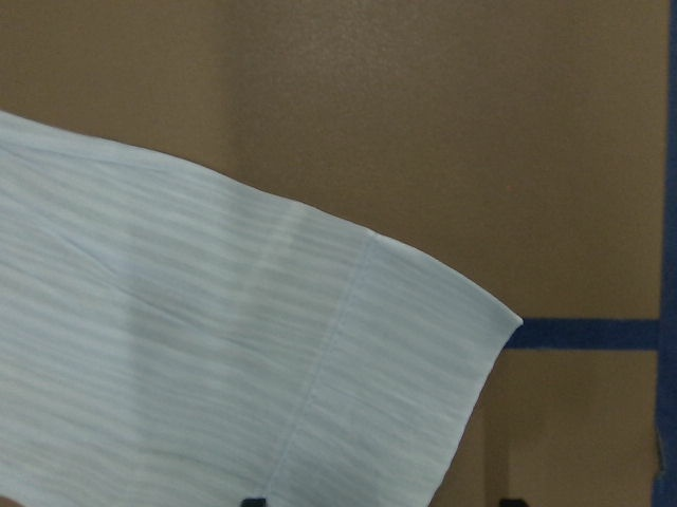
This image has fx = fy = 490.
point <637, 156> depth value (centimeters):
15.2
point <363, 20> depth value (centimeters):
15.2
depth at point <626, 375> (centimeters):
15.4
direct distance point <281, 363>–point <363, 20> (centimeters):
11.0
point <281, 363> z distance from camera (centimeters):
15.3
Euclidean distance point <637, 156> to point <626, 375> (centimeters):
6.9
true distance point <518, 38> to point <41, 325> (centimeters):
17.4
